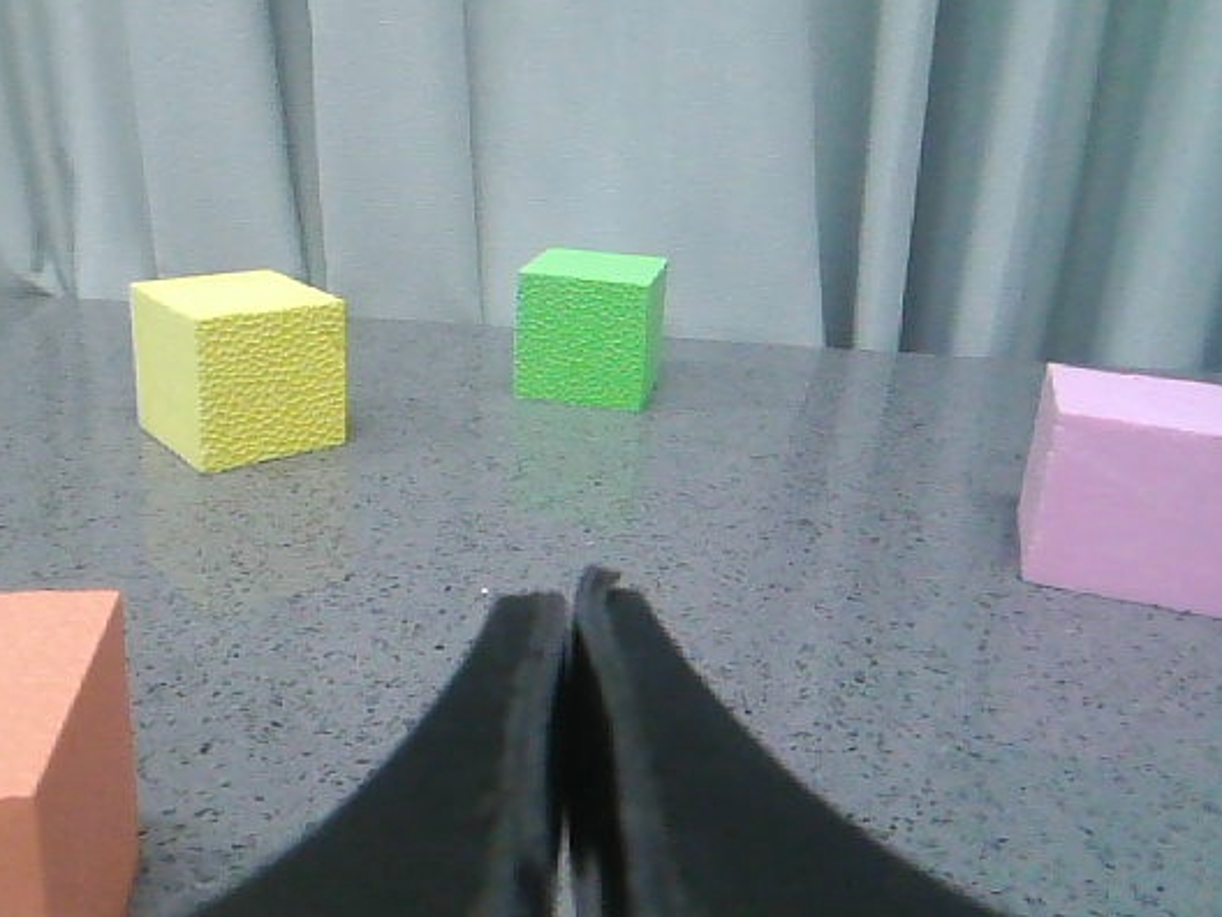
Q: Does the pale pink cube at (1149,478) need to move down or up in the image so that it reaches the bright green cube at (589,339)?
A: up
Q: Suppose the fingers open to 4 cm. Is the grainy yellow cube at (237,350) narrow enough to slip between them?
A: no
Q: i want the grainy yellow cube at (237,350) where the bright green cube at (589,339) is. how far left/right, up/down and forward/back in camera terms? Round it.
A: right 13 cm, then up 1 cm, then forward 9 cm
